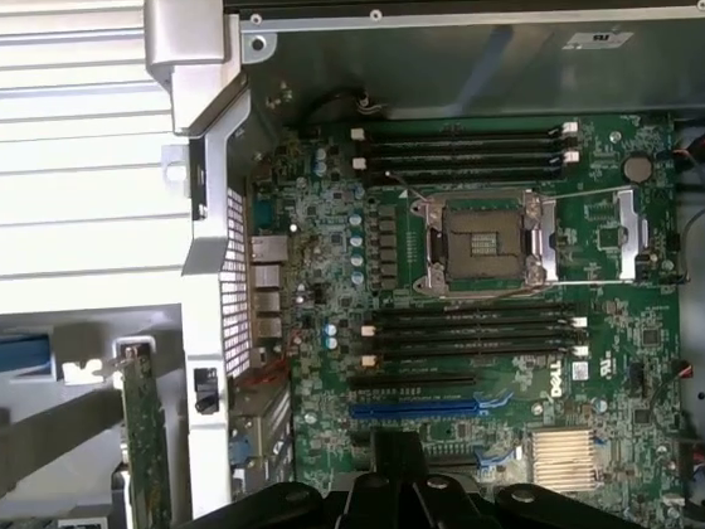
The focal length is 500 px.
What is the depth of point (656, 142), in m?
0.35
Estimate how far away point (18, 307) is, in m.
0.38
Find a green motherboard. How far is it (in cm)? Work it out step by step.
Position in the image: (530, 372)
Edge pixels: (283, 325), (677, 321)
Size in pixels = sqrt((677 - 283)^2 + (325 - 321)^2) = 394 px
Physical size: about 28.5 cm
Depth = focal length * physical size / size in pixels = 500 * 28.5 / 394 = 36.2 cm
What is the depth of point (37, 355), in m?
0.33
